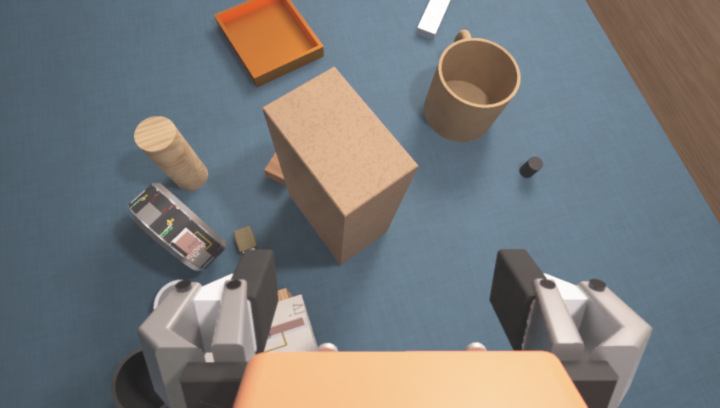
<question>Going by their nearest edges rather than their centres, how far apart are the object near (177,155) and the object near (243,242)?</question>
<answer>About 6.4 cm.</answer>
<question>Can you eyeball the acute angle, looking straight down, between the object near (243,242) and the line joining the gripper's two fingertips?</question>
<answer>About 68 deg.</answer>
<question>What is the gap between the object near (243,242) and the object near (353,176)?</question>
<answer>About 5.1 cm.</answer>
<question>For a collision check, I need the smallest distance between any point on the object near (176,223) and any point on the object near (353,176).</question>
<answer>About 7.5 cm.</answer>
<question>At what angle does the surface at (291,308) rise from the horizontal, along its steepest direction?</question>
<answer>About 49 deg.</answer>
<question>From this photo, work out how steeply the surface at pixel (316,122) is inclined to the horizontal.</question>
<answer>About 0 deg.</answer>
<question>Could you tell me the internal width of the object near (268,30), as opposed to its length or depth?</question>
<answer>About 8.1 cm.</answer>
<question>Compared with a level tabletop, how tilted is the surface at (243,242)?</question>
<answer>About 1 deg.</answer>
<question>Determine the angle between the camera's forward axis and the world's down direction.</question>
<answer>About 19 deg.</answer>
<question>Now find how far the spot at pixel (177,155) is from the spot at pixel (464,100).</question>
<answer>About 26.9 cm.</answer>
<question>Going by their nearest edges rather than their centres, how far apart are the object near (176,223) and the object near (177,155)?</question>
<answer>About 1.4 cm.</answer>
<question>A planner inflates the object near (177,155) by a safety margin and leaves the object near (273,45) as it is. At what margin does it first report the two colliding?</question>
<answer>About 10.9 cm.</answer>
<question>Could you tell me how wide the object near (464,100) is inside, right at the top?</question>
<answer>About 7.7 cm.</answer>
